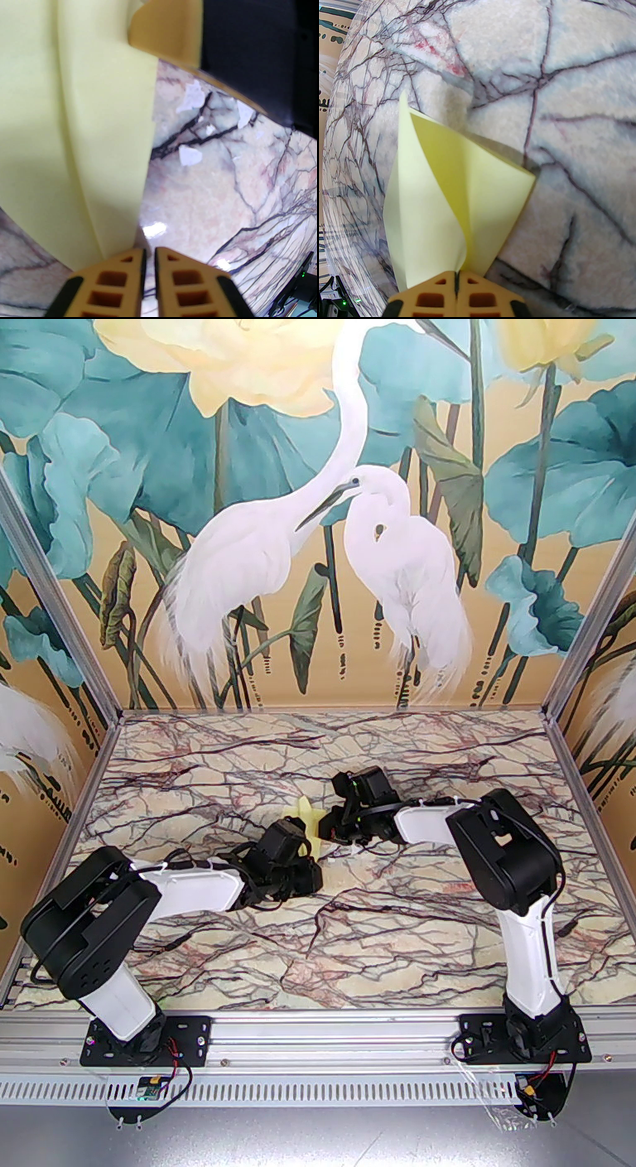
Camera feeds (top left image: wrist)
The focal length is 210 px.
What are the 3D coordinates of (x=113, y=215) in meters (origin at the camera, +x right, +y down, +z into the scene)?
(-0.019, 0.024, 0.084)

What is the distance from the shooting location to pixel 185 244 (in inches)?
4.27

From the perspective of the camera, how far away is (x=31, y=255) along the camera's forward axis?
0.066 metres

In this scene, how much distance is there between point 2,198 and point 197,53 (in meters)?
0.083

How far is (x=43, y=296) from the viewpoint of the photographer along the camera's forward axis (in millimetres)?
68

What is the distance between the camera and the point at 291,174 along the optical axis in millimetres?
182

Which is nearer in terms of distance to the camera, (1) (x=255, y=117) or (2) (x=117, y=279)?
(2) (x=117, y=279)

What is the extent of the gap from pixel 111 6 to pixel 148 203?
0.302ft

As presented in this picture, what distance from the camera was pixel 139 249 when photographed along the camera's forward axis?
84mm

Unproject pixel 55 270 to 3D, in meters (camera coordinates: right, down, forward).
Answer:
(-0.044, 0.050, 0.072)

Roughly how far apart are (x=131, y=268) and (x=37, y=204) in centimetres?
4.3

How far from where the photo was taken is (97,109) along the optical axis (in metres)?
0.076

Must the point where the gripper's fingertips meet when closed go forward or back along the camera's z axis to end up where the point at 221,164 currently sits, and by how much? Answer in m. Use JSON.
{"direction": "forward", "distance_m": 0.024}

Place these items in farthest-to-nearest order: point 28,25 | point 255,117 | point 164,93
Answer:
point 255,117 → point 164,93 → point 28,25

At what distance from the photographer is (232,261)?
0.138 meters

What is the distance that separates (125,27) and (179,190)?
0.266ft

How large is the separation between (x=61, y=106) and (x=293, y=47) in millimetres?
82

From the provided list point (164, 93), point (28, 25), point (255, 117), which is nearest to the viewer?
point (28, 25)

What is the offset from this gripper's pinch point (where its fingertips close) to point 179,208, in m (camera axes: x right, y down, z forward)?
(0.019, -0.017, 0.010)

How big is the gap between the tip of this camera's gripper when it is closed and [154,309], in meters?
0.053

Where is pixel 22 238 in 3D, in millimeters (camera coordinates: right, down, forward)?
(-54, 32, 64)

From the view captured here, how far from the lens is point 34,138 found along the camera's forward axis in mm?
66

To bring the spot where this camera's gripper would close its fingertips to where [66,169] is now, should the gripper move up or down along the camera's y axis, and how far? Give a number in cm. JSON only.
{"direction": "up", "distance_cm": 3.9}

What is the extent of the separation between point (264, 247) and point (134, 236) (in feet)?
0.482

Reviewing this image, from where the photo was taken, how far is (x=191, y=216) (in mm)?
109

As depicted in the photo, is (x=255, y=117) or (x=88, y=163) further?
(x=255, y=117)
